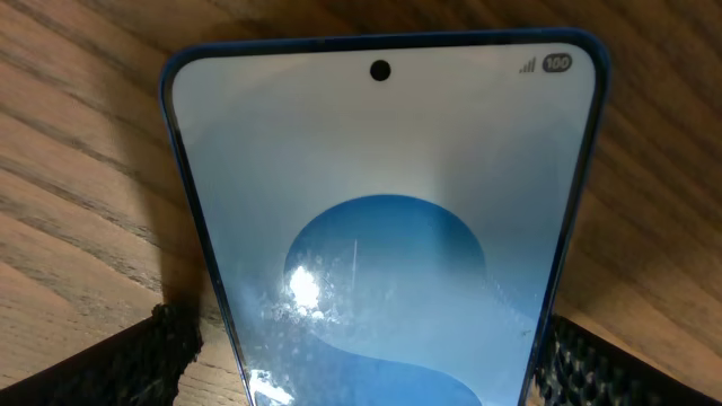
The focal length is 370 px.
[INFO] lateral move to align with the phone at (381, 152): Right 0.5 cm
[INFO] the phone distance from viewpoint: 7.2 cm
[INFO] the phone height off gripper centerline, wrist view: Up 5.0 cm
